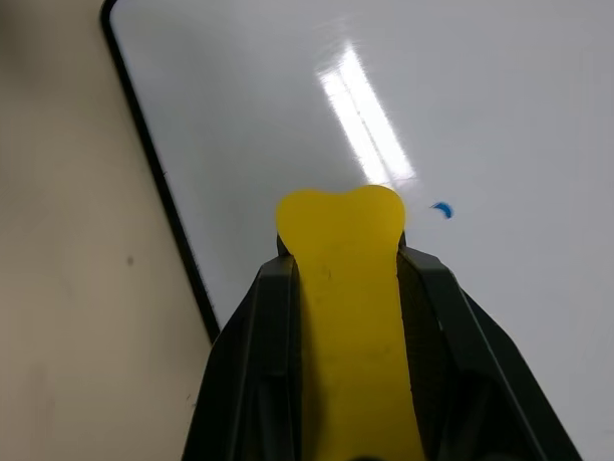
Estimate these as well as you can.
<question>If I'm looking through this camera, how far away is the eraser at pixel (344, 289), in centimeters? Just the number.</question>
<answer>9.1</answer>
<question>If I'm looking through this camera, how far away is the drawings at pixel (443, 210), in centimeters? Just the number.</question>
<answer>12.6</answer>
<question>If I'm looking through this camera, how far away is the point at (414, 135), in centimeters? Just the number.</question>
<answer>13.1</answer>
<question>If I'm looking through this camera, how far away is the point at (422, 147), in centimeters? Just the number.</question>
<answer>13.0</answer>
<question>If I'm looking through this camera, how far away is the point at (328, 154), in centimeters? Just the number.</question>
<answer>13.4</answer>
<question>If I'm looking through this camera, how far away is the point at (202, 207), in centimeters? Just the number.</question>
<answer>13.6</answer>
